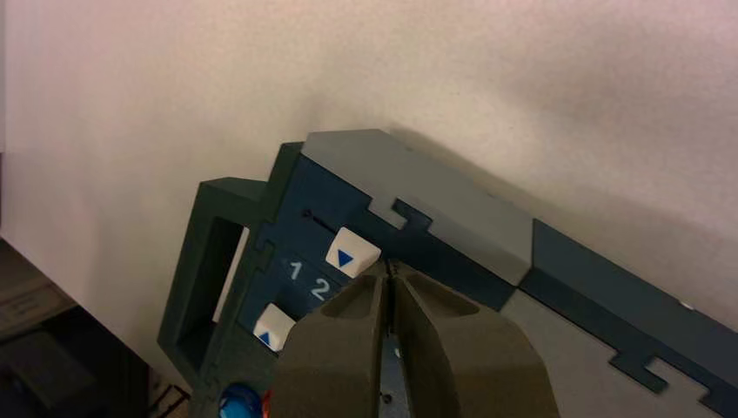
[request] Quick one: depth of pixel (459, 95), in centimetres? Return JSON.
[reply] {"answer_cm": 20.7}
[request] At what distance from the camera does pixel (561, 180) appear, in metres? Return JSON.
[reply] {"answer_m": 0.195}
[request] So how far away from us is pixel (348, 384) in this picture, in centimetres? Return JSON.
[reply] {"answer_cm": 6.9}
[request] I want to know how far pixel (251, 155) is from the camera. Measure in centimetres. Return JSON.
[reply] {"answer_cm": 27.5}
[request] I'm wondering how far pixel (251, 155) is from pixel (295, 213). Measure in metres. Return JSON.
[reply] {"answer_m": 0.131}
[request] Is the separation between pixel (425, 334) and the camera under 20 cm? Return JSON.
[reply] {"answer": true}
